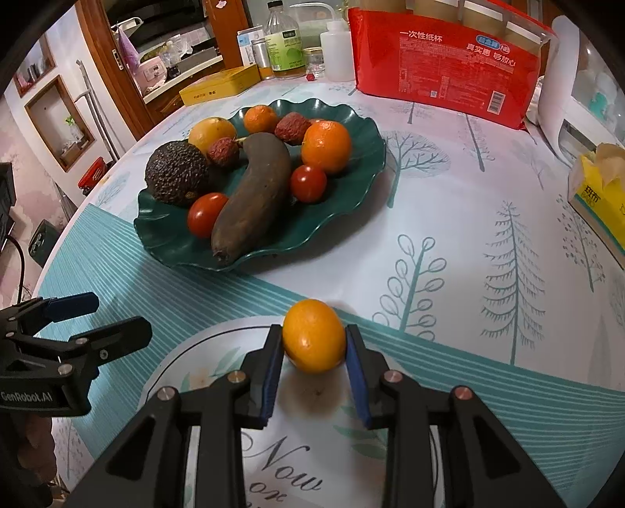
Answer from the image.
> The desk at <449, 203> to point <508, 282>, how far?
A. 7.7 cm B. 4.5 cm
A
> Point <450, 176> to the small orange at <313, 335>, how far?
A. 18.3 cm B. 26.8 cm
A
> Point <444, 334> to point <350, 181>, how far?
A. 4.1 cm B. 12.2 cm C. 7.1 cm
B
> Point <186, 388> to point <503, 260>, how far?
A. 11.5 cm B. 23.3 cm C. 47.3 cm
B
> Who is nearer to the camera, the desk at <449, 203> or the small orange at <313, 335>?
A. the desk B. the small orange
B
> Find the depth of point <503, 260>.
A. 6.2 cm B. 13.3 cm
B
